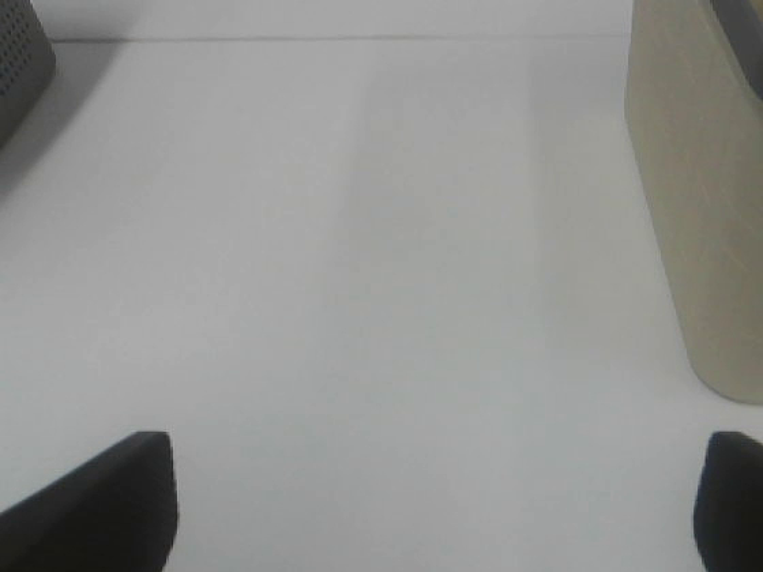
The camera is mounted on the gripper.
Prompt: sideways and vertical correction to aim the gripper at the beige bin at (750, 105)?
Response: 13.6 centimetres to the right and 4.7 centimetres up.

Prompt: How far to go forward till I'm level with the beige bin?
Response: Roughly 19.6 centimetres.

